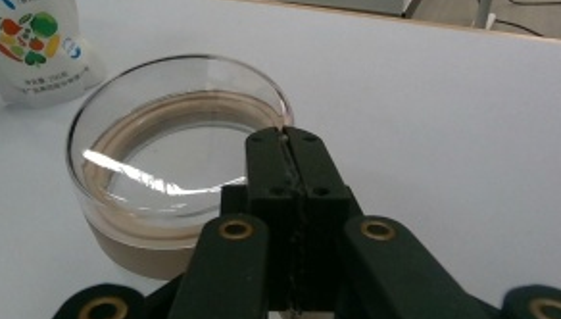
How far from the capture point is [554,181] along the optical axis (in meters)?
0.244

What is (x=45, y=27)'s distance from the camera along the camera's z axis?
0.300 m

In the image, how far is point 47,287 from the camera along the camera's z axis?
0.706ft

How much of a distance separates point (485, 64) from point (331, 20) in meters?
0.153

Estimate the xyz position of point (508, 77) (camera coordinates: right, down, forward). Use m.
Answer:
(0.168, -0.061, 0.321)

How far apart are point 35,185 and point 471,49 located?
35.5 cm

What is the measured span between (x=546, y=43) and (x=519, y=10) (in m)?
1.736

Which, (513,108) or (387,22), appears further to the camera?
(387,22)

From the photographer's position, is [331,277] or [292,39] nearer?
[331,277]

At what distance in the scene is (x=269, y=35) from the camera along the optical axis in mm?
410

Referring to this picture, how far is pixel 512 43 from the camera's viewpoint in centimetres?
35.9

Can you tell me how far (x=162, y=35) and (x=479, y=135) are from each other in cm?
31.7

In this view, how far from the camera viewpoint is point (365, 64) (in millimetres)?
352

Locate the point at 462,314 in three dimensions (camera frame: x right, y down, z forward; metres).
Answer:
(0.023, 0.020, 0.056)

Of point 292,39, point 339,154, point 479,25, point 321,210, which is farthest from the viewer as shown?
point 479,25

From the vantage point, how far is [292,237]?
0.082 m

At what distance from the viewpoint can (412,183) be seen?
0.251m

